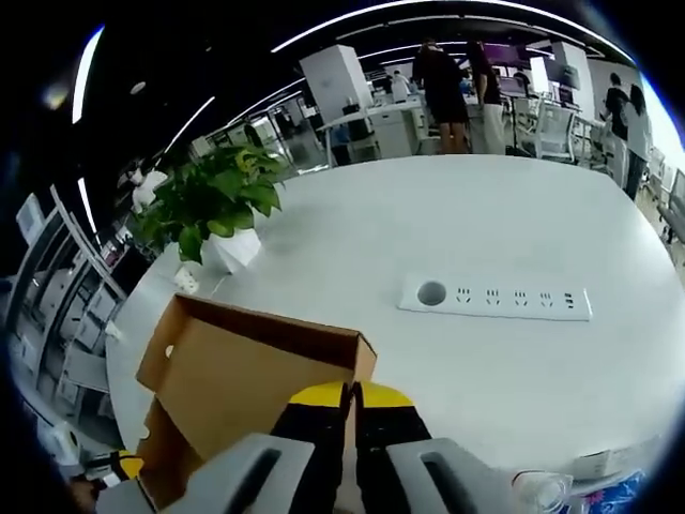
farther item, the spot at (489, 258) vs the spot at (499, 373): spot at (489, 258)
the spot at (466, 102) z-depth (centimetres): 165.0
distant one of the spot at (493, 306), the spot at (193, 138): spot at (193, 138)
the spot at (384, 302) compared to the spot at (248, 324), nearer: spot at (248, 324)
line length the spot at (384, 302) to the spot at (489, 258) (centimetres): 18.2
